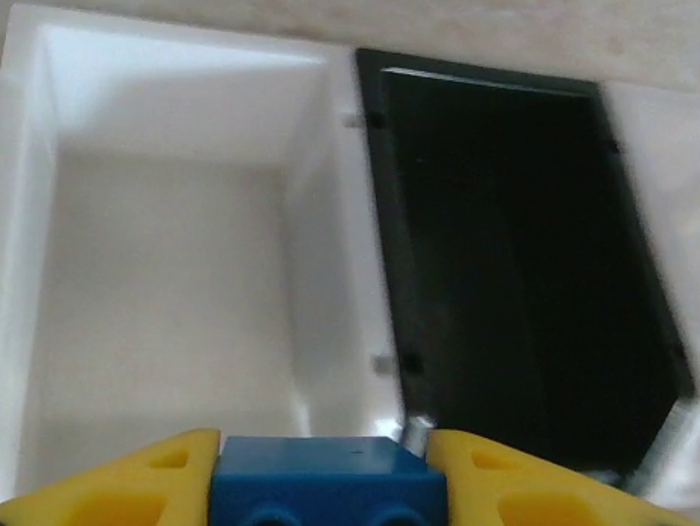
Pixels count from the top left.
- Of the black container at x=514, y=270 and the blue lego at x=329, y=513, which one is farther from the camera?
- The black container
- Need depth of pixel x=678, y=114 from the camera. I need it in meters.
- 0.293 meters
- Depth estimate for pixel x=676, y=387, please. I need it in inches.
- 8.8 inches
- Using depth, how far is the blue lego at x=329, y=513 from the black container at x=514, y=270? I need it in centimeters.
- 25.4 centimeters
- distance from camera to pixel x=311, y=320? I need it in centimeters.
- 23.7 centimeters
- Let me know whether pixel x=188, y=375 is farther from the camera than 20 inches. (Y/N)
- N
